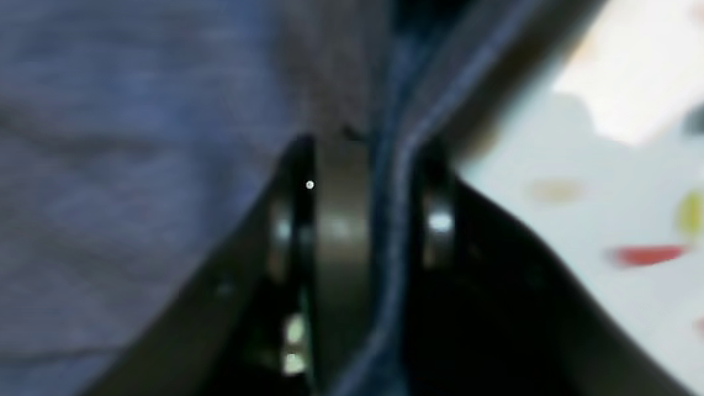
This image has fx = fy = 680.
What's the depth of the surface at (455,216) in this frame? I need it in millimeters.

92

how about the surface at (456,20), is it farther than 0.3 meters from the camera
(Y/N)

N

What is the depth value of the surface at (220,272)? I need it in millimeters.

84

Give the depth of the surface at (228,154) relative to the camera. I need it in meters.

0.155

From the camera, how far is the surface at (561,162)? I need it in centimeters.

14.2

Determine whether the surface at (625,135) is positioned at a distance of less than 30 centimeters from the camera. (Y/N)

Y

